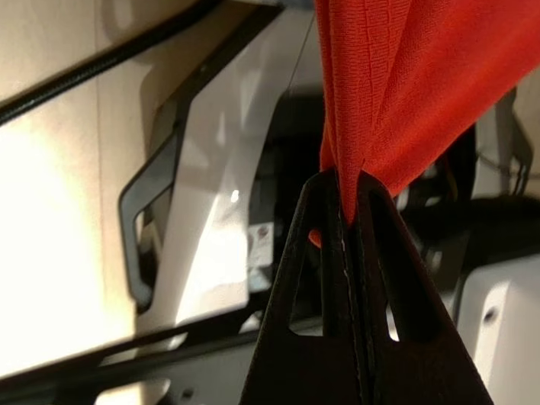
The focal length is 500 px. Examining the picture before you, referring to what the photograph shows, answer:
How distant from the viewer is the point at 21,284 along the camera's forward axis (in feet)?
2.56

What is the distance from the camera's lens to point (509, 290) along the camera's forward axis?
30.0 cm

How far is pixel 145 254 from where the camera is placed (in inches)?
23.40

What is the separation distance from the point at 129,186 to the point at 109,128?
21.0 cm

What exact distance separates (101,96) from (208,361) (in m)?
0.54

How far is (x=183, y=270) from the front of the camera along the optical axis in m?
0.58

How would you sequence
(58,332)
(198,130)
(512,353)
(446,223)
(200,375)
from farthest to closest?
1. (58,332)
2. (198,130)
3. (446,223)
4. (512,353)
5. (200,375)

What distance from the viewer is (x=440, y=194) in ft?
2.37

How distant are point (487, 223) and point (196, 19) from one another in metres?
0.49

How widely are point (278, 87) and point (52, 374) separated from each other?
1.182 ft

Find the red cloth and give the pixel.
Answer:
(419,36)

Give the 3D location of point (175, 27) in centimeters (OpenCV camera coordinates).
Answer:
(-13.0, -24.1, 69.0)

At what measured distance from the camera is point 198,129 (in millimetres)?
520

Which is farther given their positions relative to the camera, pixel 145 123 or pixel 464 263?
pixel 145 123

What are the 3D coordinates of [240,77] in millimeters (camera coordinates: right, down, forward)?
(-30, -126, 502)

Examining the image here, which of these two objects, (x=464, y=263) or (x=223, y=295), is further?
(x=223, y=295)

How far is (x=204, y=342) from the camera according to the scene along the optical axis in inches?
9.81

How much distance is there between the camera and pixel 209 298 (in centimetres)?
60.3
